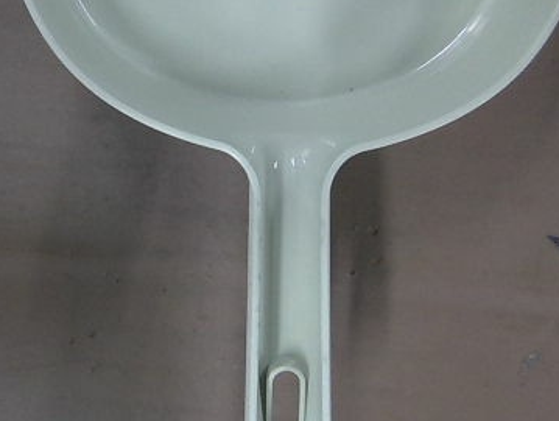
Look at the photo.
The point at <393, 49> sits 31.8 centimeters from the camera.
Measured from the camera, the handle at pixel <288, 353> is 26.4 centimeters away.
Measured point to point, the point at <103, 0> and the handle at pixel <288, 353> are 16.5 centimeters apart.
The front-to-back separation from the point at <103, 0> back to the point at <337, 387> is 5.3 centimeters.
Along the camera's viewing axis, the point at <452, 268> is 34.6 centimeters out.
